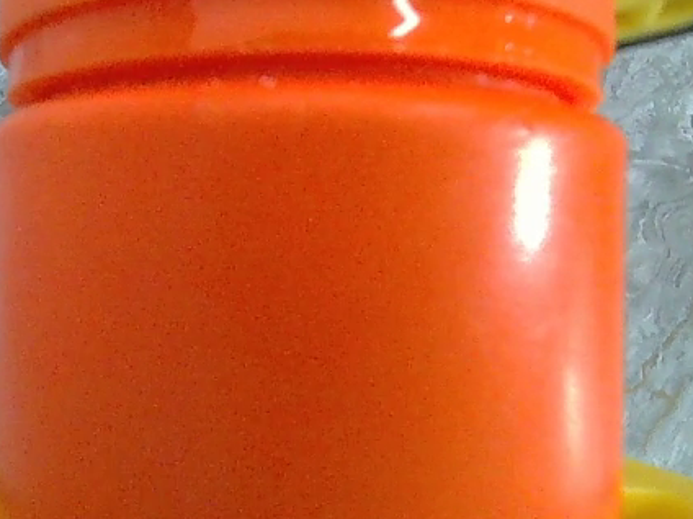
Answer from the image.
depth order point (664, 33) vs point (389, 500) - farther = point (664, 33)
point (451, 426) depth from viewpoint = 48 mm
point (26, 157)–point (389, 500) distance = 38 mm
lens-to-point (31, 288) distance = 50 mm
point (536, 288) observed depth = 50 mm
